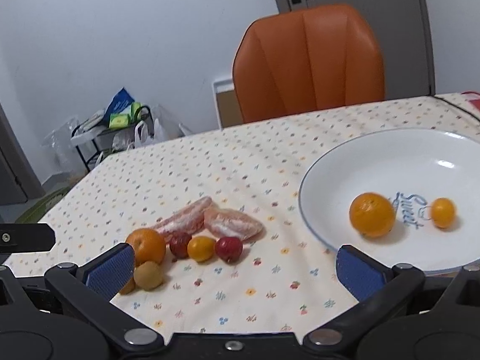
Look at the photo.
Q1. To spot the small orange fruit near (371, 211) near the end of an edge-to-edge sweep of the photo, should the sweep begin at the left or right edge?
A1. Left

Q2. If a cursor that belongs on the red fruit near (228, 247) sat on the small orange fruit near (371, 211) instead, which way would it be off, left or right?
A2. Right

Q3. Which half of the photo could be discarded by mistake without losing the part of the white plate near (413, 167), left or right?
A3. Left

